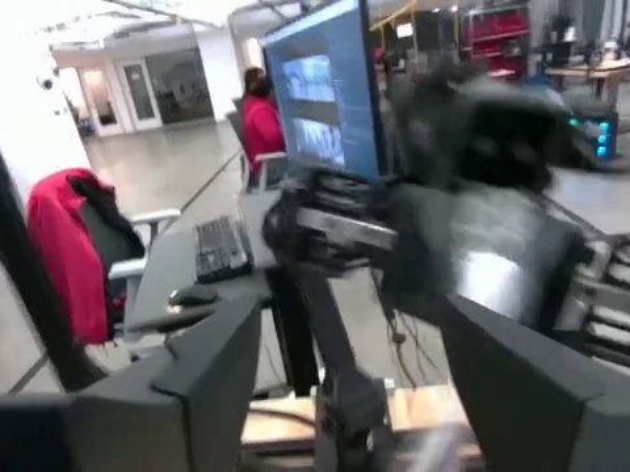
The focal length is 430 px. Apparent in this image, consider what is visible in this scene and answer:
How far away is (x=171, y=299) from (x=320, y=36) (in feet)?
2.297

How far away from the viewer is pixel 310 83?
106.5 centimetres

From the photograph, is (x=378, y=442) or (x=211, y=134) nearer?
(x=378, y=442)

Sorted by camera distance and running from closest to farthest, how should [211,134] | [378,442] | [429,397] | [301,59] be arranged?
[378,442] → [429,397] → [301,59] → [211,134]

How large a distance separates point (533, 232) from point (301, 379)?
3.468 feet

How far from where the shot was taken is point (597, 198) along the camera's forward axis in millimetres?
3563

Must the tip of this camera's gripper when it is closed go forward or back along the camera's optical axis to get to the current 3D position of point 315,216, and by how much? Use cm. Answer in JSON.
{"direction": "forward", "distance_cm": 11.4}

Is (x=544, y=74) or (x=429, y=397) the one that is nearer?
(x=429, y=397)

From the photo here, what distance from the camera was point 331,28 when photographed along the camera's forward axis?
85.5cm

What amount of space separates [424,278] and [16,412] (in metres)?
0.175

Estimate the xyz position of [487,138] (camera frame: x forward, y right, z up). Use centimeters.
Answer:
(21.3, 8.6, 4.9)

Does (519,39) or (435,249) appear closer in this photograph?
(435,249)

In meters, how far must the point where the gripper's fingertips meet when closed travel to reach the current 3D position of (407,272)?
0.096

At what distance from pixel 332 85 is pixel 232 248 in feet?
1.819

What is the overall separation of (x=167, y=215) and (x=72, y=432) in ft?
7.213

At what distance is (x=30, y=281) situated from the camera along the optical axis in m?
0.507

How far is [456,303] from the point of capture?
9.6 cm

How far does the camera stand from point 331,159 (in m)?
1.078

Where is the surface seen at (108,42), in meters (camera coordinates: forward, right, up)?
(4.877, -2.385, 2.233)

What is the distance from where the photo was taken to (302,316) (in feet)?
3.641

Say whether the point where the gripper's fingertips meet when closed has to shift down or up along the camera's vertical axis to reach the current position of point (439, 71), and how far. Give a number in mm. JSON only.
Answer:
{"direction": "up", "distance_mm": 120}

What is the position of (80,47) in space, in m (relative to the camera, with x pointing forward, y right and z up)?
(4.830, -2.680, 2.154)

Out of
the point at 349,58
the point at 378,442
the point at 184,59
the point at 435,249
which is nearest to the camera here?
the point at 435,249

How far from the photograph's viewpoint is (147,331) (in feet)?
3.272

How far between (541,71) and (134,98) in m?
5.082

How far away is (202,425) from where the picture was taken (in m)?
0.066

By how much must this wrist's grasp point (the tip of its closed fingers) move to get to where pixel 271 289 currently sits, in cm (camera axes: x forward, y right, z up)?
(96.2, -12.0, -11.4)
